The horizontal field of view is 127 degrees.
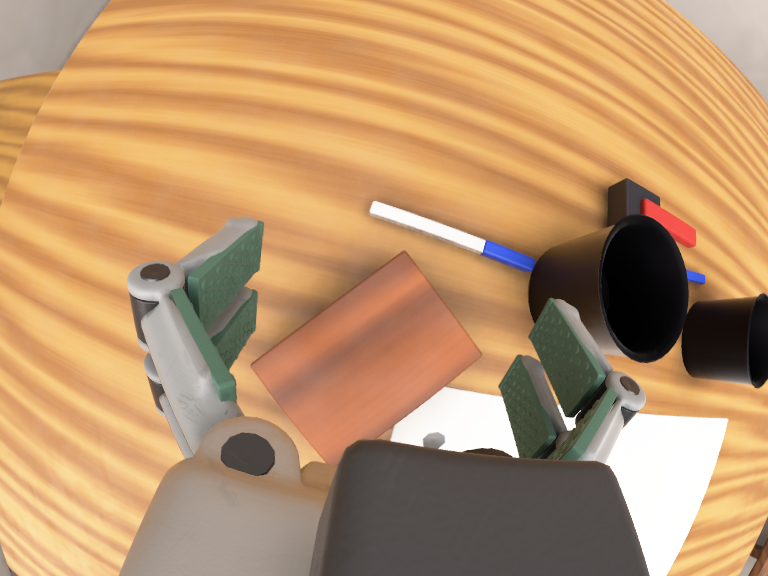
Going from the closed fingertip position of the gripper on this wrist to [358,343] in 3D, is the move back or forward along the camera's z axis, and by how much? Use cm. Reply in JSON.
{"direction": "forward", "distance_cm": 8.5}

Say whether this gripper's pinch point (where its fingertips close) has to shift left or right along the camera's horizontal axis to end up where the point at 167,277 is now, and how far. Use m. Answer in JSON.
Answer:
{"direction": "left", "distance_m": 0.059}

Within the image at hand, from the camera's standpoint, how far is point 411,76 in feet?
0.966

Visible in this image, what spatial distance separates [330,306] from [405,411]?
0.085m

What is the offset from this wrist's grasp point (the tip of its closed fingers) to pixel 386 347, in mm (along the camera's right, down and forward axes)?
(-3, 28, 86)

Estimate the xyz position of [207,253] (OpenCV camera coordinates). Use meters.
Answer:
(-0.050, -0.010, 0.089)

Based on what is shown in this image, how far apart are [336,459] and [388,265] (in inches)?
5.31

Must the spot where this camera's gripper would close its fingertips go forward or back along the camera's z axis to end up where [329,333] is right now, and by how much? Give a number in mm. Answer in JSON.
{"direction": "forward", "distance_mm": 84}

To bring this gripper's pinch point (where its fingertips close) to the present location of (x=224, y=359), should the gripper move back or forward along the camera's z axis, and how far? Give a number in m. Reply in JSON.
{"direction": "back", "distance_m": 0.024}

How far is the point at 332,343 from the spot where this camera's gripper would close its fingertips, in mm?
95

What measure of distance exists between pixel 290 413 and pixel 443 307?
0.123 m

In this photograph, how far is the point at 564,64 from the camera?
319 millimetres

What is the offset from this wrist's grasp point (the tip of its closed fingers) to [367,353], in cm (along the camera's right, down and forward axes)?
(-1.6, 3.2, 8.5)

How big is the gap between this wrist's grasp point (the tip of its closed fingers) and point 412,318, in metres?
0.091

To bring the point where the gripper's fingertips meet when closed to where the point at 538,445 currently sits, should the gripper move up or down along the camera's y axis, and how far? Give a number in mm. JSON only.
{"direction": "down", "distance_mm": 46}

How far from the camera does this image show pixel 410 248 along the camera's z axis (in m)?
0.280

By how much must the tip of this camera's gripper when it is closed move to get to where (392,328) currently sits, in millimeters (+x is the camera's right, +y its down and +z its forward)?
(0, 16, 88)

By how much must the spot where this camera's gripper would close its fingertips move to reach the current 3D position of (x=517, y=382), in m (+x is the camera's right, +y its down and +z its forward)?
(0.051, 0.029, 0.000)

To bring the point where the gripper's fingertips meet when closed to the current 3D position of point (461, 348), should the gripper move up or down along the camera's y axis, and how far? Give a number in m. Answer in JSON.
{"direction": "down", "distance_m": 0.030}

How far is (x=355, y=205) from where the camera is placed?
0.912 ft
